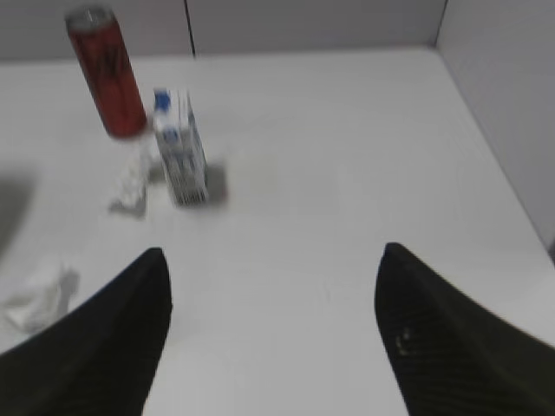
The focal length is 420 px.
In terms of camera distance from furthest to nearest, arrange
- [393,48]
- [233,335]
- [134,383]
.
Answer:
[393,48] → [233,335] → [134,383]

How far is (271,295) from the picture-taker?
39.9cm

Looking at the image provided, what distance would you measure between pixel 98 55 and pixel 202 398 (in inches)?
14.52

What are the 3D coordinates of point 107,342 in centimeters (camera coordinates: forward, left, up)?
(7.9, 3.1, -2.8)

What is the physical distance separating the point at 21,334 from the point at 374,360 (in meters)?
0.309

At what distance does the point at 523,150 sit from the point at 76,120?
556 millimetres

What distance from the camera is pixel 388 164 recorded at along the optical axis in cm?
51.2

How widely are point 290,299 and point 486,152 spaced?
309 mm

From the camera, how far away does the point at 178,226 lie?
1.499ft

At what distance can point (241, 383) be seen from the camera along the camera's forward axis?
1.137ft

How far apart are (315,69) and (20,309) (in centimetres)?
49.1

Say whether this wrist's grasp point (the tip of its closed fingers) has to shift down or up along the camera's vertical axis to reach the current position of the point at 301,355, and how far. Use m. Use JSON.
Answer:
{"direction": "down", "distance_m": 0.113}

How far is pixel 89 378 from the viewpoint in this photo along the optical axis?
2.78 inches

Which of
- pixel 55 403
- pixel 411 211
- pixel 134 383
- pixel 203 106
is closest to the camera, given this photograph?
pixel 55 403

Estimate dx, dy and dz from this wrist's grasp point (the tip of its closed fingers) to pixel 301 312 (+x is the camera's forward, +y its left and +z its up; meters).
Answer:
(0.265, -0.021, -0.084)

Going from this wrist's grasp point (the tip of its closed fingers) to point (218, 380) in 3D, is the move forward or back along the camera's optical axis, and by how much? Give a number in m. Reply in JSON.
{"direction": "forward", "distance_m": 0.227}

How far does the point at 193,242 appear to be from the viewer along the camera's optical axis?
17.44 inches

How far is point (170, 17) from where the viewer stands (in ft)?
2.136

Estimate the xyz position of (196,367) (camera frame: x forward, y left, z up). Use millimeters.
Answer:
(356, 69, -146)

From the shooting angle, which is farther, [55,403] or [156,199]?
[156,199]

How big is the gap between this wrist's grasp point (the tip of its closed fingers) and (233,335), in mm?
274

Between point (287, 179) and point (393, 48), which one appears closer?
point (287, 179)

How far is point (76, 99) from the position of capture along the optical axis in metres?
0.619

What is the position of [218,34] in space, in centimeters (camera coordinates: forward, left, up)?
(67.0, 9.6, 24.7)

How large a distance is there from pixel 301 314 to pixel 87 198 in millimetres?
279

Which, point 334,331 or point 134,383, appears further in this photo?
point 334,331

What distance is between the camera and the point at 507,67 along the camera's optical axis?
0.483 metres
